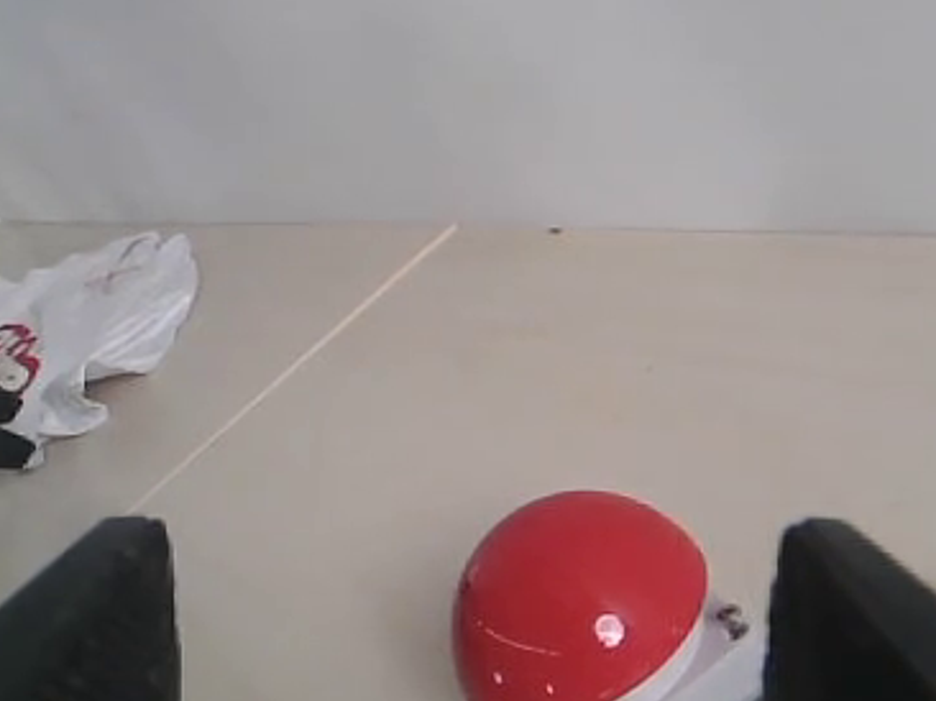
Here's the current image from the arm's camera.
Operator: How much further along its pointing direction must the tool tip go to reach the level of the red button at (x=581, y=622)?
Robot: 220 mm
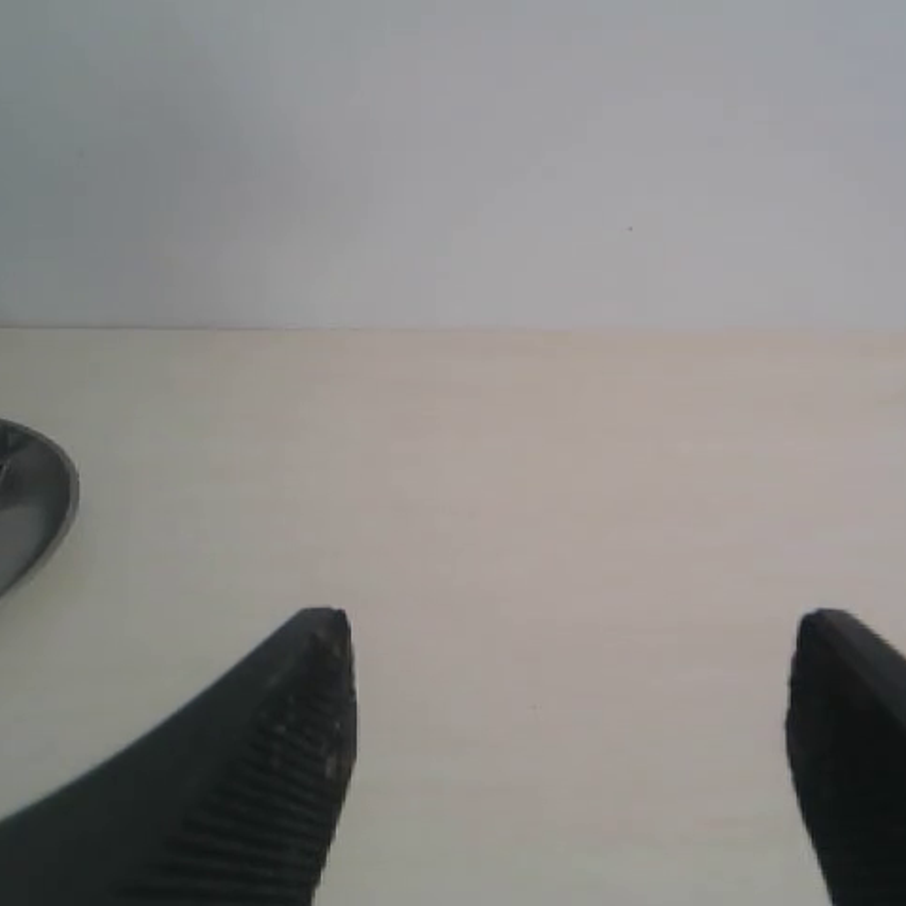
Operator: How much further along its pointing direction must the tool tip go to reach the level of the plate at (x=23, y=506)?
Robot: 315 mm
